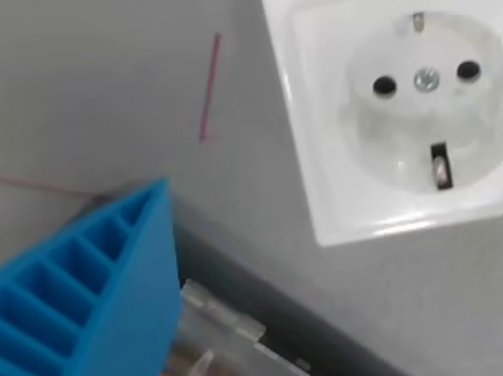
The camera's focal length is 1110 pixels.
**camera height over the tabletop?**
27.3 centimetres

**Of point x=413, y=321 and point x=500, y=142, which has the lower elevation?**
Point x=413, y=321

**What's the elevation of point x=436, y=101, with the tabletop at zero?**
3.2 centimetres

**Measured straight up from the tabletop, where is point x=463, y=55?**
3.3 centimetres

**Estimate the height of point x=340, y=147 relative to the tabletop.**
5.0 centimetres

